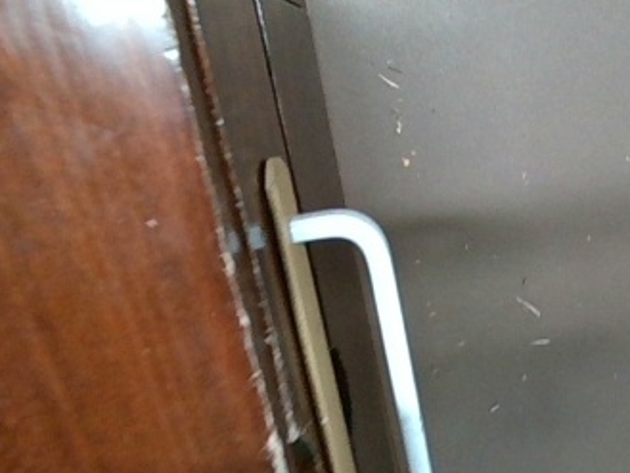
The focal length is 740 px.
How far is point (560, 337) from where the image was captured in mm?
401

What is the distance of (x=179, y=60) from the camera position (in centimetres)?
19.2

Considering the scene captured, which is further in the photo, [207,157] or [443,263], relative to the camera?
[443,263]

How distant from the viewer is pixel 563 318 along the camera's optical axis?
39.8cm

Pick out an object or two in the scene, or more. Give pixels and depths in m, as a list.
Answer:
- white bar handle (406, 408): 0.259 m

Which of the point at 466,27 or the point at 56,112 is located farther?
the point at 466,27

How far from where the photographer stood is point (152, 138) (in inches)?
7.74

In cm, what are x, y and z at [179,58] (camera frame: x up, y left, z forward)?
(4.3, 3.2, 19.2)

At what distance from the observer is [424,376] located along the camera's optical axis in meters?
0.42

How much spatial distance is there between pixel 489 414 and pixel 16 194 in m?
0.30

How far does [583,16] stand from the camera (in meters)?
0.36

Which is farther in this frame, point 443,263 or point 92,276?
point 443,263

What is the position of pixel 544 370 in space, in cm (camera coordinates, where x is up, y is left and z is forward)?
(-7.6, -13.1, 40.6)

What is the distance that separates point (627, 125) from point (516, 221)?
2.98 inches

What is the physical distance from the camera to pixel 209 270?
0.662 feet

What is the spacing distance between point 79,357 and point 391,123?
226mm

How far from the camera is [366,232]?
247 millimetres
